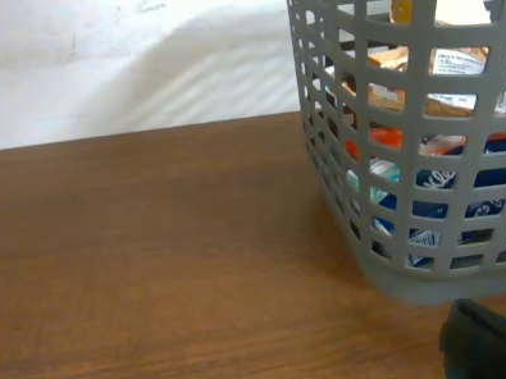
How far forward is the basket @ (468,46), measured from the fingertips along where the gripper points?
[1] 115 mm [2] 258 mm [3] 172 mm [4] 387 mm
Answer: [1] 115 mm
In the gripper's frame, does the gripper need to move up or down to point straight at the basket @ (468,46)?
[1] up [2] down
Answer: [1] up
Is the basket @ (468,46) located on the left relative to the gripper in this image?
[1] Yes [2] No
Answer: [2] No
